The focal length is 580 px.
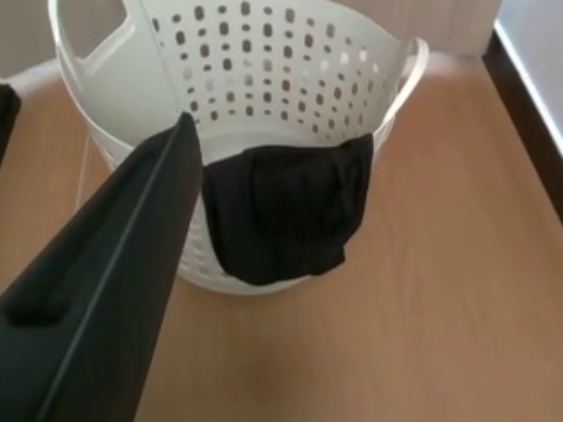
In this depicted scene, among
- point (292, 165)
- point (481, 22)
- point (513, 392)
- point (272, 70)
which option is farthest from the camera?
point (481, 22)

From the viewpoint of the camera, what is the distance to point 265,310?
90.3cm

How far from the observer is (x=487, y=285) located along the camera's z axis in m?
0.919

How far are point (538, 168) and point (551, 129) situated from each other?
0.084m

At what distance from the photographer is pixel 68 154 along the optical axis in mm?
1091

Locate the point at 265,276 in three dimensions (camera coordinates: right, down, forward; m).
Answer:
(-0.015, 0.075, 0.683)

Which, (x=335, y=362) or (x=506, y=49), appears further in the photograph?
(x=506, y=49)

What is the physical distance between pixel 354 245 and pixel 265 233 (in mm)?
350

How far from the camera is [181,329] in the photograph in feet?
2.905

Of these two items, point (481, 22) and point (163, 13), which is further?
point (481, 22)

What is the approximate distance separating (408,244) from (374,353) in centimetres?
20.7

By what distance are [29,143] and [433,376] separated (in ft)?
2.652

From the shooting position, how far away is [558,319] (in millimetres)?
880

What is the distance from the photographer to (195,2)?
0.860m

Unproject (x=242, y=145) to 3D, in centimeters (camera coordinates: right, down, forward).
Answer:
(-6.5, -11.6, 104.7)

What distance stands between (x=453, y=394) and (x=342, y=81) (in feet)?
1.623

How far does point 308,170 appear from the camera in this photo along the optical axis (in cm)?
61.7

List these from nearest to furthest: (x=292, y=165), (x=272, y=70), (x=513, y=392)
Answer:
(x=292, y=165) < (x=513, y=392) < (x=272, y=70)

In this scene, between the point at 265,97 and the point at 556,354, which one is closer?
the point at 556,354

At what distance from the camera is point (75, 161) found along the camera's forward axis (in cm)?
108.3

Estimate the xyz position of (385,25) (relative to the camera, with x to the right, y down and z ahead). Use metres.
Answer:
(0.210, -0.373, 1.130)

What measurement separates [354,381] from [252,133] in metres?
0.467

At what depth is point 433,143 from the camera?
3.636 ft
